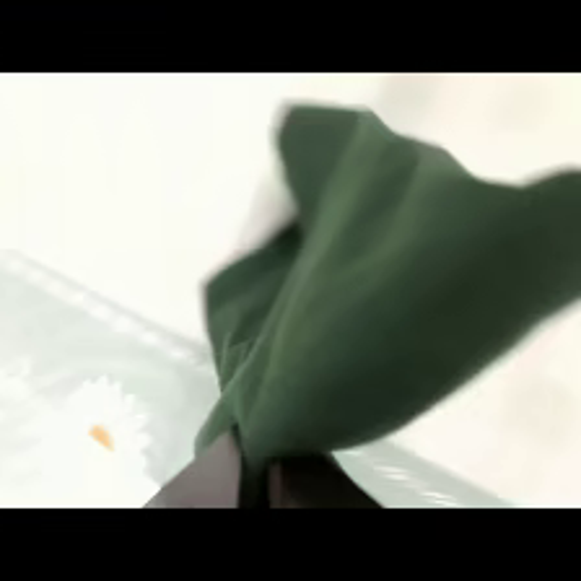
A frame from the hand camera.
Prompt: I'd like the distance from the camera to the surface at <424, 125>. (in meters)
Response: 0.37 meters.

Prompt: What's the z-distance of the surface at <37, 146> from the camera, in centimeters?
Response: 60 centimeters.

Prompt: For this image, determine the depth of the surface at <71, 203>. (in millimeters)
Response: 578 millimeters.

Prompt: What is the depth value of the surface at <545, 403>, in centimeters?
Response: 35 centimeters.

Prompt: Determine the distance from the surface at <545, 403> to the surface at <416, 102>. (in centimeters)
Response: 20 centimeters.

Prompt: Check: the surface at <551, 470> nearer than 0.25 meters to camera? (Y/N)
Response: N.

